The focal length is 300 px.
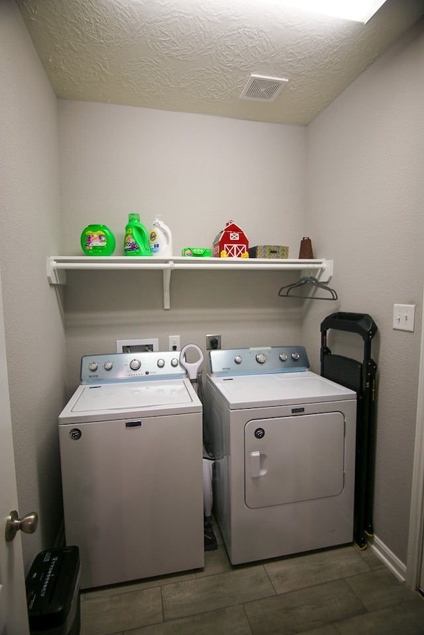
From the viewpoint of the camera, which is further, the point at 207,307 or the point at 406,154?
the point at 207,307

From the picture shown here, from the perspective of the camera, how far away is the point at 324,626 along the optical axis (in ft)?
4.08

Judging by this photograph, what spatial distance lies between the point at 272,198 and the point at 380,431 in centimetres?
163

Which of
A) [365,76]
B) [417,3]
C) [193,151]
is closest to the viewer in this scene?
[417,3]

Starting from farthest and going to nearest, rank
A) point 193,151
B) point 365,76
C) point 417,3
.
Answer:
point 193,151
point 365,76
point 417,3

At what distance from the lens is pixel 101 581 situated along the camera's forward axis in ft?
4.52

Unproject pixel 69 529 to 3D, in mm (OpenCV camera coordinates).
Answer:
(-628, 934, 1330)

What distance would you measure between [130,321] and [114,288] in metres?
0.24

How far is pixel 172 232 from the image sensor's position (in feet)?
6.66

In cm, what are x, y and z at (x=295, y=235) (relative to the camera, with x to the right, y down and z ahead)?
(61, -60, 223)

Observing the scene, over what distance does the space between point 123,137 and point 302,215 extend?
1.32m

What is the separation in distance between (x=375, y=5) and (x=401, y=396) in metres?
1.65

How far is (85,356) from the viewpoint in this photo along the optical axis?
5.81 feet

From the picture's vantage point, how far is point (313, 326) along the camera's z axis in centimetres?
213

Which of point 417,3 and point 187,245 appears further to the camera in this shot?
point 187,245

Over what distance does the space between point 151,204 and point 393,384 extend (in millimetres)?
1748

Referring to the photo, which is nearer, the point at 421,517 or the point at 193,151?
the point at 421,517

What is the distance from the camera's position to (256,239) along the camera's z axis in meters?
2.17

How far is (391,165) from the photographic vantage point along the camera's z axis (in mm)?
1449

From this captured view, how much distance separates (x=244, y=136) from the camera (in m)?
2.07

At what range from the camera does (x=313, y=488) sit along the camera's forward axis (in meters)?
1.53

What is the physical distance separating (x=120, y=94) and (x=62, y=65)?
33cm

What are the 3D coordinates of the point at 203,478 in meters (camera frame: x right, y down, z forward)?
(-0.05, 0.90, 1.68)
